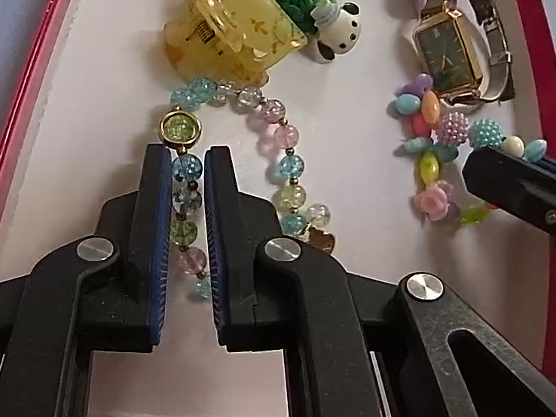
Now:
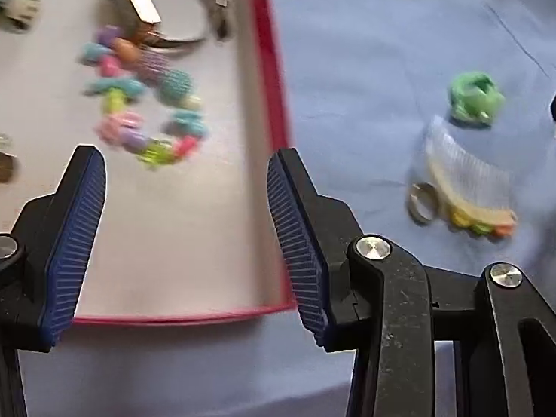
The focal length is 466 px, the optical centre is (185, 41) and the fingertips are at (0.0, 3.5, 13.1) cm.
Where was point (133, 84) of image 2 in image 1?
[444, 148]
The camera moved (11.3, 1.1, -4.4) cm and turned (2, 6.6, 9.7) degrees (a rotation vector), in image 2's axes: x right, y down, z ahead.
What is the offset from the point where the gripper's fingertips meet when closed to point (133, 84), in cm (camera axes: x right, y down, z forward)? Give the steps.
Same point in image 1: (444, 148)
Lens distortion: too large to triangulate
Depth ~ 21.1 cm
Right of the camera = (x - centre x) * depth / focal length = (133 - 185) * 21.1 / 466 = -2.4 cm
Down from the camera = (y - centre y) * depth / focal length = (84 - 41) * 21.1 / 466 = 1.9 cm
Offset = (right, down, depth) - fingertips = (-2.4, 1.9, 21.1) - (0.0, 3.5, 13.1) = (-2.4, -1.6, 8.0) cm
Between the fingers? no
